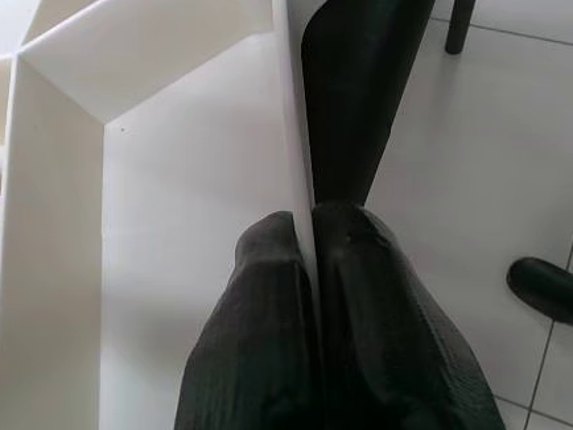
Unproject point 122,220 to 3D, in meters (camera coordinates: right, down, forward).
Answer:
(-0.046, 0.002, 0.148)

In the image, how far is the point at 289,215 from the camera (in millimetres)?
95

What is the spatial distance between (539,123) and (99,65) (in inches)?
32.25

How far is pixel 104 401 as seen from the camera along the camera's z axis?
13.0cm

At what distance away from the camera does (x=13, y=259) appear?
11.7 centimetres

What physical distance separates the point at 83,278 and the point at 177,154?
0.139ft

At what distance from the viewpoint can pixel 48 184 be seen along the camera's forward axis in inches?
5.34

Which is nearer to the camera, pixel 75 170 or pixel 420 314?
pixel 420 314

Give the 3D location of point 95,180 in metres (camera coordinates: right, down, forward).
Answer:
(-0.055, -0.010, 0.152)

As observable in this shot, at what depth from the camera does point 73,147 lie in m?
0.15

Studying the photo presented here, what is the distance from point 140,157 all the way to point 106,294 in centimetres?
4.0

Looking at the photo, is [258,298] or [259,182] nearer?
[258,298]

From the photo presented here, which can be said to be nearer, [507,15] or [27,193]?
[27,193]

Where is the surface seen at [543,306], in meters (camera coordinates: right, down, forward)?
(0.344, 0.123, 0.739)

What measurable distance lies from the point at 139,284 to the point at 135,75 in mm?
60

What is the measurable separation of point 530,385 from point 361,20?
0.71m

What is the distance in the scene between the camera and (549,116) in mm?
830

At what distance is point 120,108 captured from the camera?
160mm

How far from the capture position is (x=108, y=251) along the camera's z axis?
0.15 meters

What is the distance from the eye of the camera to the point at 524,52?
2.817ft

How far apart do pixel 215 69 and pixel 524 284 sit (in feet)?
2.30

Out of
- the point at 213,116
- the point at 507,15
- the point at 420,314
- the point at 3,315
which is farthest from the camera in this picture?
the point at 507,15

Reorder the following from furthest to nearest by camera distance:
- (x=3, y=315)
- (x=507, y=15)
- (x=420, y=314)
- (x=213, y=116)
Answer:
(x=507, y=15)
(x=213, y=116)
(x=3, y=315)
(x=420, y=314)
